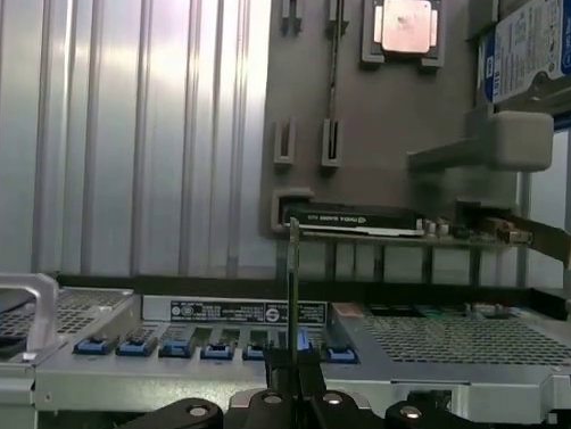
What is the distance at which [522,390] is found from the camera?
0.668ft

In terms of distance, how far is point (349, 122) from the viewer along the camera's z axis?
1.171 feet

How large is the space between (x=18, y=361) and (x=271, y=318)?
185 millimetres

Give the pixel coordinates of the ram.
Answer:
(292, 282)

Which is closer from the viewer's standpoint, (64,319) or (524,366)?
(524,366)

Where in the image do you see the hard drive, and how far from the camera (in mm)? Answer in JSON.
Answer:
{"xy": [545, 26], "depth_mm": 272}

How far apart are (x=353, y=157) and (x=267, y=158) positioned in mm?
68

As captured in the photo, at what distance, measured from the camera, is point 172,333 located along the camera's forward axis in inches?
12.20

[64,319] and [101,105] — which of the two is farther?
[101,105]

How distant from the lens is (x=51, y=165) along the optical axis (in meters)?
0.354

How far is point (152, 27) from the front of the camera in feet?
1.163

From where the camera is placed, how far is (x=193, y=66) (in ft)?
1.172

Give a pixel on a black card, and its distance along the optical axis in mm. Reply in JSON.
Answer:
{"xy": [363, 220], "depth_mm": 288}

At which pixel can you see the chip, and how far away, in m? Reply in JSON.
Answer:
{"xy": [407, 26], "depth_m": 0.344}

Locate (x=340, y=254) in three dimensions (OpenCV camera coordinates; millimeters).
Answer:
(45, 32, 369)

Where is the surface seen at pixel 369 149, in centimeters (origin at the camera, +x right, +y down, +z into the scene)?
(6.7, -5.2, 35.8)

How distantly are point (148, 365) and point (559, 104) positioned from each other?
10.35 inches

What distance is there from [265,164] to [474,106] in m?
0.176

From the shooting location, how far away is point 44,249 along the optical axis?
0.354 metres

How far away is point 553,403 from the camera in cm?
22.0
